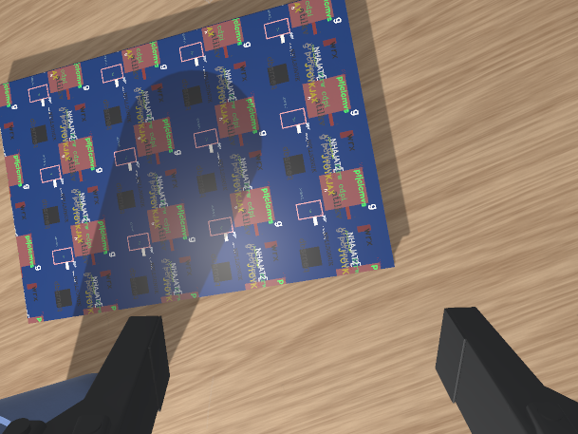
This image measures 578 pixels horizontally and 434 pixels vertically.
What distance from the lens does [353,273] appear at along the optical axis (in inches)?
10.02

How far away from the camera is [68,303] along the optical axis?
0.28m

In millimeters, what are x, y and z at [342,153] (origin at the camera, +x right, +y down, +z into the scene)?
(30, -36, 257)

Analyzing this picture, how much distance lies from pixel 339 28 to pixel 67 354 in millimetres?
266

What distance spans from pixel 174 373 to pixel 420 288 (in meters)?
0.16

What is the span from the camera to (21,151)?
0.29 meters

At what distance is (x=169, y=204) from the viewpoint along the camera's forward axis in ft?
0.90

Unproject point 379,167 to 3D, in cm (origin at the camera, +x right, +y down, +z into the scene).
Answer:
(5.2, -2.8, 26.3)

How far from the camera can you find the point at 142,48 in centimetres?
27.9

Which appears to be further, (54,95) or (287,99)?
(54,95)

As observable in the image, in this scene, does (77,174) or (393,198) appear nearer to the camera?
(393,198)

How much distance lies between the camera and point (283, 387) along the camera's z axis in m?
0.27

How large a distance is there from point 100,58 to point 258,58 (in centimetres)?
10.4

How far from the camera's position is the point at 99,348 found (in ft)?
0.95

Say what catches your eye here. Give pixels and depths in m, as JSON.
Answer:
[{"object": "book", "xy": [195, 165], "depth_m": 0.271}]

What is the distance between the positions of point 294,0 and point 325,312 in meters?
0.19

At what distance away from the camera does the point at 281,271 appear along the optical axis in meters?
0.26
